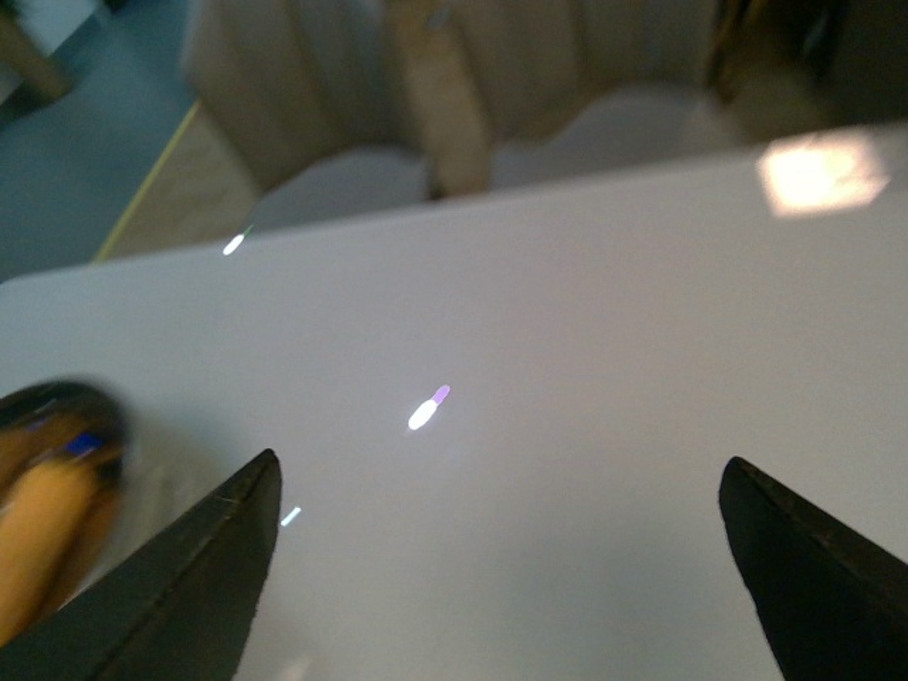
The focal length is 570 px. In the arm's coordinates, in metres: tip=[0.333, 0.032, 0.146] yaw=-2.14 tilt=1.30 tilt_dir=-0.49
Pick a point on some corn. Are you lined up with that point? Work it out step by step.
Corn: at (36, 545)
Where the gripper would land if it went straight down: below the image
Offset right in the image: about -0.380 m
Offset up in the image: about 0.120 m
Image right, in the arm's axes = (cos(yaw), sin(yaw)) = (cos(-2.14), sin(-2.14)) = (-0.539, -0.842)
Image up, in the arm's axes = (-sin(yaw), cos(yaw)) = (0.842, -0.539)
Move = offset right * image right + offset up * image up = -0.380 * (-0.539, -0.842) + 0.120 * (0.842, -0.539) = (0.306, 0.255) m
Target = tip + move = (0.333, 0.032) + (0.306, 0.255) = (0.639, 0.287) m
Length of the move = sqrt(0.306^2 + 0.255^2) = 0.398 m
Lined up (within 0.02 m)? 0.398 >= 0.02, so no
